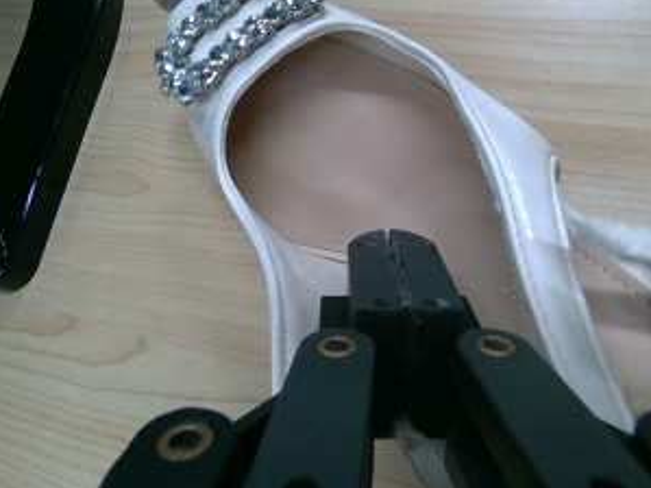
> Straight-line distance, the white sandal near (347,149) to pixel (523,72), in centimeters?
Approximately 6.6 cm.
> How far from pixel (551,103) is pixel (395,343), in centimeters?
Approximately 11.4 cm.
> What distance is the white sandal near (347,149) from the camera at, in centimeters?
Approximately 16.5 cm.
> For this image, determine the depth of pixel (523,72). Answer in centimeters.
Approximately 15.8 cm.
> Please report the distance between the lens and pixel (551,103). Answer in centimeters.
Approximately 15.2 cm.
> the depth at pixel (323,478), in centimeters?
Approximately 4.9 cm.
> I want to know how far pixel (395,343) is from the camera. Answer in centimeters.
Approximately 8.1 cm.
